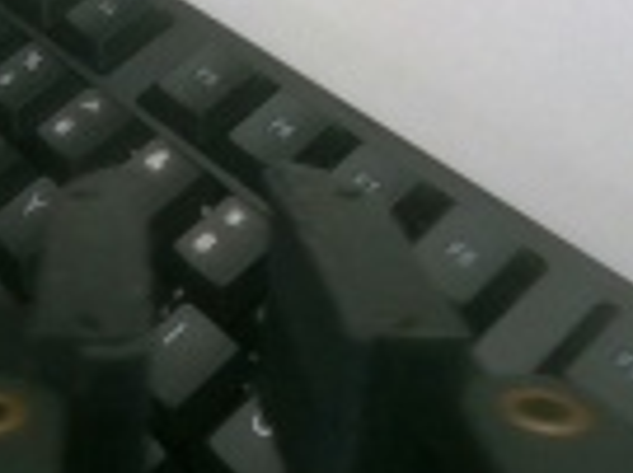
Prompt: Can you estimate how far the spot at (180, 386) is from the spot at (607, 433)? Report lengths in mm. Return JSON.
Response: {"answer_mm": 88}

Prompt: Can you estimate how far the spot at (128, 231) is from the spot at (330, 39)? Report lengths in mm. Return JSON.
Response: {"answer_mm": 137}

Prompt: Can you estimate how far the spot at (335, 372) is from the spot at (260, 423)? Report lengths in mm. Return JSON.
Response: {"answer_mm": 69}

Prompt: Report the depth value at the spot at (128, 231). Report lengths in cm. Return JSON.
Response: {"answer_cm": 9.2}

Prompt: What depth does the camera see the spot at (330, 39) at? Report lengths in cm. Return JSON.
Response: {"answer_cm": 22.1}

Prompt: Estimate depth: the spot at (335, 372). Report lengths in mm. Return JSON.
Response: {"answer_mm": 82}

